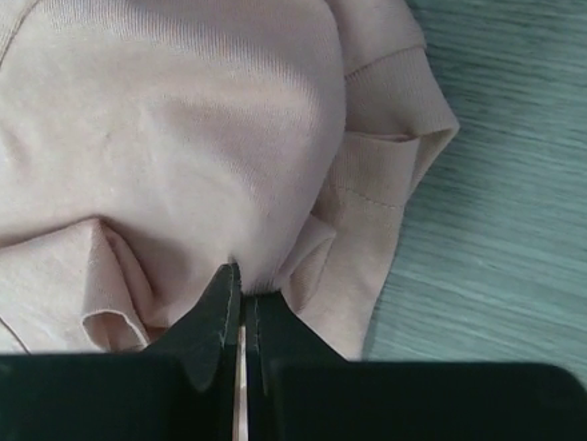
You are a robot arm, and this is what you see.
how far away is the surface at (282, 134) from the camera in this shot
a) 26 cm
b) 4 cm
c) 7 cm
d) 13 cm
d

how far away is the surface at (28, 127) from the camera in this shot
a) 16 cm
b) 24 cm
a

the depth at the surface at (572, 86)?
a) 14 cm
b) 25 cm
a

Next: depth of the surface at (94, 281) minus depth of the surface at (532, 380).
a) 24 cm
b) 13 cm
b

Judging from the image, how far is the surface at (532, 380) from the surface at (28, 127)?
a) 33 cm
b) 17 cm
b

